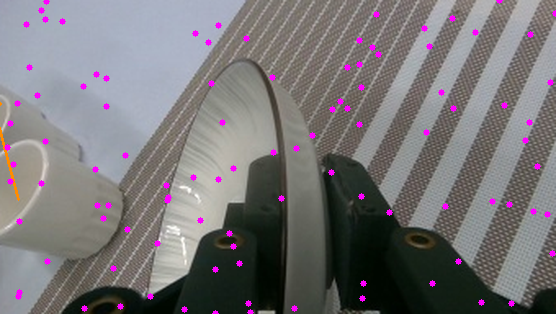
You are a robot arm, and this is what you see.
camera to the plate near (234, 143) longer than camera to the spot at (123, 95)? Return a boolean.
false
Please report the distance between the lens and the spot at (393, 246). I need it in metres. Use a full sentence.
From the lens, the spot at (393, 246) is about 0.069 m away.
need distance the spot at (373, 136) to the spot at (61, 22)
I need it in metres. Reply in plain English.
Straight-line distance, the spot at (373, 136) to the spot at (61, 22): 0.386 m.
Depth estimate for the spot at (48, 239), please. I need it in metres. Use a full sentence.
Looking through the camera, the spot at (48, 239) is about 0.208 m away.
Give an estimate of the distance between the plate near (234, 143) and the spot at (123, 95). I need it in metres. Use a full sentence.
The 3D distance between the plate near (234, 143) and the spot at (123, 95) comes to 0.185 m.
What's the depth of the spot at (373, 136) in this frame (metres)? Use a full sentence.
The spot at (373, 136) has a depth from the camera of 0.218 m.
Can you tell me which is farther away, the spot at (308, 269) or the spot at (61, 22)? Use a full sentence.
When the spot at (308, 269) and the spot at (61, 22) are compared by camera distance, the farther is the spot at (61, 22).
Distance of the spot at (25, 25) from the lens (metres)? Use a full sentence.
The distance between the lens and the spot at (25, 25) is 0.429 m.
